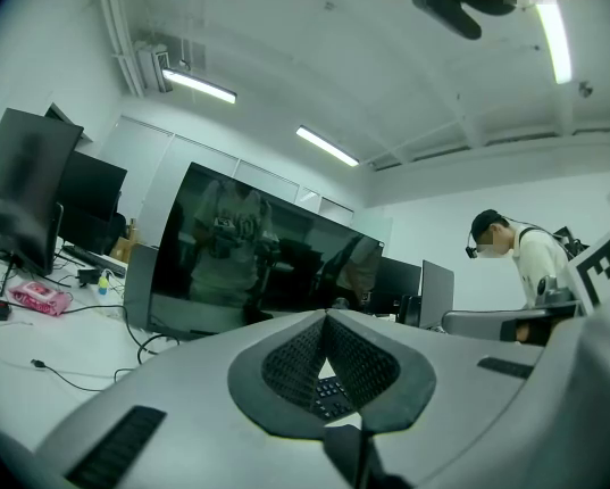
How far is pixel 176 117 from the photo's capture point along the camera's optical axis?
2.10 metres

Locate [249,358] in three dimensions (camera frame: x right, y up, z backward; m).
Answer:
(-0.021, -0.043, -0.057)

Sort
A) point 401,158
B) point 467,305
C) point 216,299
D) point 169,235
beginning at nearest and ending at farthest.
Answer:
point 169,235
point 216,299
point 467,305
point 401,158

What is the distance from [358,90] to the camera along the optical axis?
1.91m

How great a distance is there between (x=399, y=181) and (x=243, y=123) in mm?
3329

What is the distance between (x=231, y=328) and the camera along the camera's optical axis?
360mm

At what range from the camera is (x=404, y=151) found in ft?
9.57

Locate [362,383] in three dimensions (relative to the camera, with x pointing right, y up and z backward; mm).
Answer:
(27, -69, -70)

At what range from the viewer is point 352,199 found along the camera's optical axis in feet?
12.35

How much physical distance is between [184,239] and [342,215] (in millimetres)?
3667

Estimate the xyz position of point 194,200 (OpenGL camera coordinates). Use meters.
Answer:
(-0.220, 0.083, -0.307)

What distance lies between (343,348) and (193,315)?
357mm

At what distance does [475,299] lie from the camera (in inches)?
61.76

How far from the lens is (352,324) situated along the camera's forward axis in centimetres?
9.0

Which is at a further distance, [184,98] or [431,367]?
[184,98]

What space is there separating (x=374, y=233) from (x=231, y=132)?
333.7 cm

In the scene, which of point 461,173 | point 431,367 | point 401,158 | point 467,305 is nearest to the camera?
point 431,367

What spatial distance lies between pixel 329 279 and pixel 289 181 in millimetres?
2926

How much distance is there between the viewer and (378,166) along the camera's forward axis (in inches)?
150.02

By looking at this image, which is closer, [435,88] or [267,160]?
[435,88]

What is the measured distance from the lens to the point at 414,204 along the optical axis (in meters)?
2.77

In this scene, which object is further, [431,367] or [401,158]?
[401,158]

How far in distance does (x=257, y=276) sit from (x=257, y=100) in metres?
3.64
